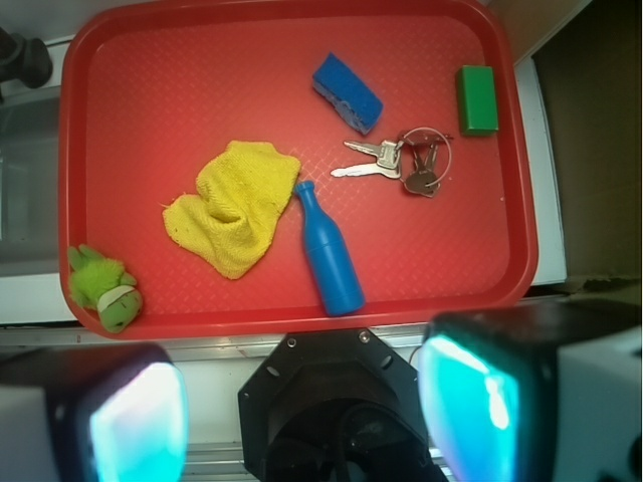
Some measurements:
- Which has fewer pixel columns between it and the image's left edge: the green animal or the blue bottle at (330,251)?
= the green animal
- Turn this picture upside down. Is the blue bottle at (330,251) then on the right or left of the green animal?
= left
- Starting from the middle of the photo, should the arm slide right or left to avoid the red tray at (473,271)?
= left
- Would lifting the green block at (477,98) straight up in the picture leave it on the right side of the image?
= yes
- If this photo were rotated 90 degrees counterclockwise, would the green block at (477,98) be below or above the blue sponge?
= above
